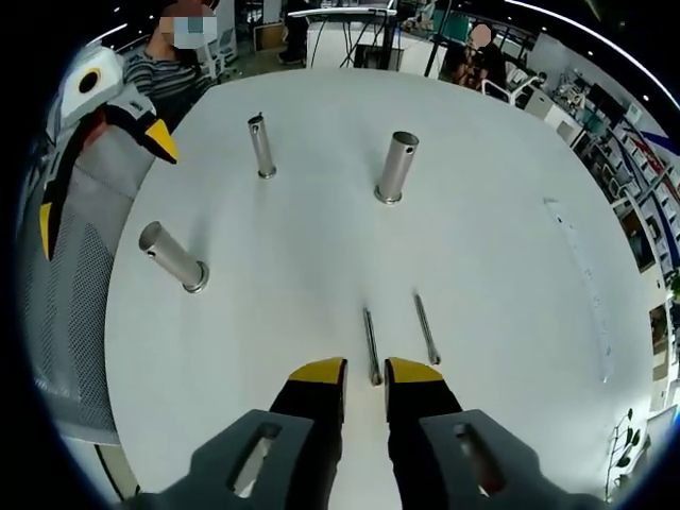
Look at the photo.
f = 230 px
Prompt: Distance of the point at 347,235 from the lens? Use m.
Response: ~0.176 metres.

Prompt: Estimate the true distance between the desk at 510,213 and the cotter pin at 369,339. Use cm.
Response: ~21.8 centimetres.

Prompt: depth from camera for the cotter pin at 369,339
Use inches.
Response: ~5.6 inches.

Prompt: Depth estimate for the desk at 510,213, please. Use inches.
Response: ~8.5 inches.

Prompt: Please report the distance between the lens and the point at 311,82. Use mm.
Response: ~326 millimetres.

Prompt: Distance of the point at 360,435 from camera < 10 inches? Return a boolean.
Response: True

